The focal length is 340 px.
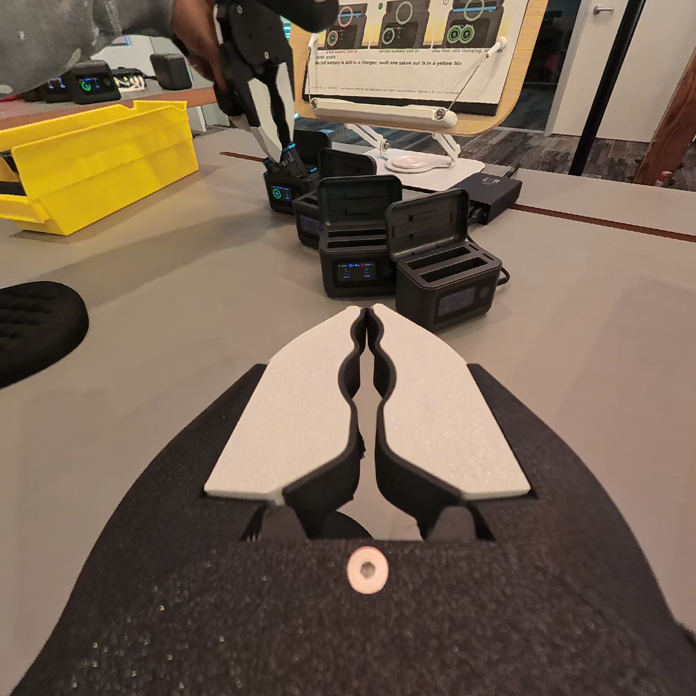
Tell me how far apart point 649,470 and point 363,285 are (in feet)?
0.758

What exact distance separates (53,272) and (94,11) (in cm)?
24.4

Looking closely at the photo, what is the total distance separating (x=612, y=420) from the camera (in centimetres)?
20.5

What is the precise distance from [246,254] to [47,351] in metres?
0.194

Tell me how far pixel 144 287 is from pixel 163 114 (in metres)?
0.344

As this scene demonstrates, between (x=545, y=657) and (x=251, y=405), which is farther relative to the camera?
(x=251, y=405)

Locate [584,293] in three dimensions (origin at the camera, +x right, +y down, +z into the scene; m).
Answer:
(0.217, -0.050, 0.295)

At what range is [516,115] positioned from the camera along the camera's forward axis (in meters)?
3.481

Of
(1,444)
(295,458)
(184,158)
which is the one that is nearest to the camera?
(295,458)

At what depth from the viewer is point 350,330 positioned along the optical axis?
0.110 m

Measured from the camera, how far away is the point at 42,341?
10.79 inches

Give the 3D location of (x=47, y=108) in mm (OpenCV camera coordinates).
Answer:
(-526, -425, 613)

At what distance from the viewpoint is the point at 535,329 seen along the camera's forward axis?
26.7cm

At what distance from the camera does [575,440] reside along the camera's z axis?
0.651 feet

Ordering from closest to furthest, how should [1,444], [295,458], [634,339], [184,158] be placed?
1. [295,458]
2. [1,444]
3. [634,339]
4. [184,158]

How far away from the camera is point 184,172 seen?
58.8 centimetres

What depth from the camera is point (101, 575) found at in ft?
0.185

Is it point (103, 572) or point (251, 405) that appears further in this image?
point (251, 405)

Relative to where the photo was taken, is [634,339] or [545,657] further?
[634,339]

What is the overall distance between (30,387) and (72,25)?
0.943 feet

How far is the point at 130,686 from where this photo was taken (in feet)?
0.142

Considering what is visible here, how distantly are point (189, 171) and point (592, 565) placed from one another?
714 mm

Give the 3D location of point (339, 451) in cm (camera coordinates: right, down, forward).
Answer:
(-0.1, 2.1, 7.2)
